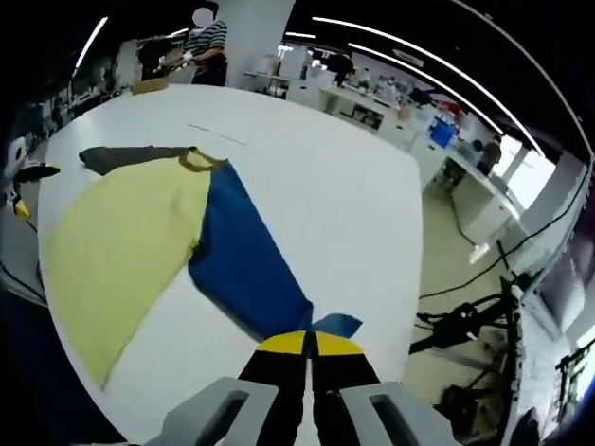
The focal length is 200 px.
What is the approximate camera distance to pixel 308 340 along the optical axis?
0.311 ft

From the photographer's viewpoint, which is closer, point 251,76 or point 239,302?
point 239,302

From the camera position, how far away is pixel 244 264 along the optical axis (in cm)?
24.6

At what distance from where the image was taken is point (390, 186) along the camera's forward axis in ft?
1.678

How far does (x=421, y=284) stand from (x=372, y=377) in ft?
5.248

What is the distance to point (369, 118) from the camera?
406.0 cm

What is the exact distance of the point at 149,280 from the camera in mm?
194

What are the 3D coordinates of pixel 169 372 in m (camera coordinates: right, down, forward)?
(-0.138, 0.151, 0.133)

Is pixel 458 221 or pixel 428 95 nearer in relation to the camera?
pixel 458 221

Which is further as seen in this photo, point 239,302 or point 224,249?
point 224,249

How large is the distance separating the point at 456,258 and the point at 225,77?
3.464m

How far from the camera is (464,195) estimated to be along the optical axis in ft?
7.091

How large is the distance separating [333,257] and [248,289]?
13.6cm

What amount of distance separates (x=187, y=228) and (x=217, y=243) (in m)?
0.054

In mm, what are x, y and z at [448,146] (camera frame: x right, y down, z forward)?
(1987, -1078, 1981)

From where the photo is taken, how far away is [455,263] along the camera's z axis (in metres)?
1.574

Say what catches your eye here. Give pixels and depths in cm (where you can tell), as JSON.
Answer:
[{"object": "striped shirt", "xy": [206, 38]}, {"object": "blue sleeve", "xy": [243, 260], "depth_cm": 25.0}]

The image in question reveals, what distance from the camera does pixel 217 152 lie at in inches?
16.75
